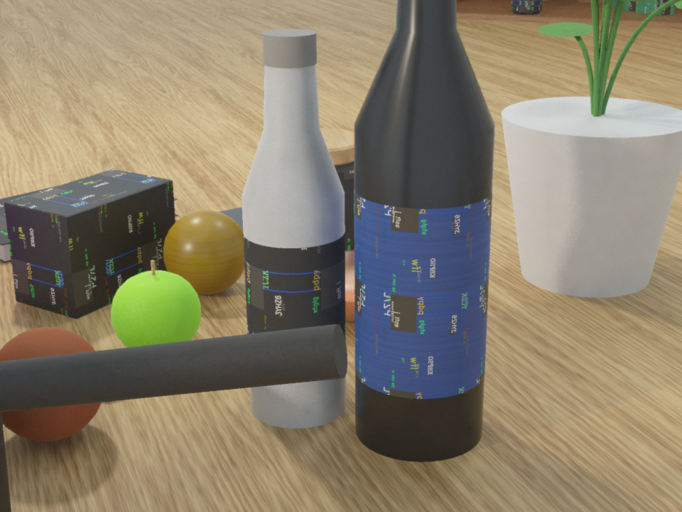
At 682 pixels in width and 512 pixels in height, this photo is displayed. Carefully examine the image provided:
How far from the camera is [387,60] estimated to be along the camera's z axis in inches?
21.75

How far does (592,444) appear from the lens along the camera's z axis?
2.028 ft

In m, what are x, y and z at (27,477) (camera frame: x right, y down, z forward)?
(-0.174, 0.123, 0.589)

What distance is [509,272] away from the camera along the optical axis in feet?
2.90

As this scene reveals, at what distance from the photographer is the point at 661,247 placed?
940 mm

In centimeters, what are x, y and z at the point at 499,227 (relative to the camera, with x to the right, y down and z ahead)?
(14.9, -2.7, 99.6)

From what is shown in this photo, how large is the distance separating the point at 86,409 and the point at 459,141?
0.26 m

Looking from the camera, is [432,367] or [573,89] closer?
[432,367]

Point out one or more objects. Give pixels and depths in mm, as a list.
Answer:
- bottle (293,228): 595 mm

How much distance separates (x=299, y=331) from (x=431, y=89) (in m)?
0.18

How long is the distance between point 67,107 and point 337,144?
75.1 cm

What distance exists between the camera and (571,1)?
8.495 ft

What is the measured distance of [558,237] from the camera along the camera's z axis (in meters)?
0.82

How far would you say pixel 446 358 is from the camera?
58.1 centimetres

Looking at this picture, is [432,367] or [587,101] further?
[587,101]

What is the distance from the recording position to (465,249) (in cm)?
56.4

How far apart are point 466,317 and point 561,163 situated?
0.25m

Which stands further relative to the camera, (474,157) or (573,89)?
(573,89)
